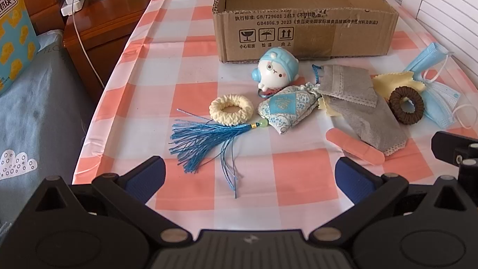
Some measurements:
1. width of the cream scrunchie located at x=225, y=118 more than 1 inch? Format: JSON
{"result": true}
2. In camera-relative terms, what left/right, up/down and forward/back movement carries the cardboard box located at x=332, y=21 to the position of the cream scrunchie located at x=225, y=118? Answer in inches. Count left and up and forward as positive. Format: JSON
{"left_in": 5.1, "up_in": -4.7, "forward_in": -1.5}
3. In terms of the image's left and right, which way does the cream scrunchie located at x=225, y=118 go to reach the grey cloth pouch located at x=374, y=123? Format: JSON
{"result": "right"}
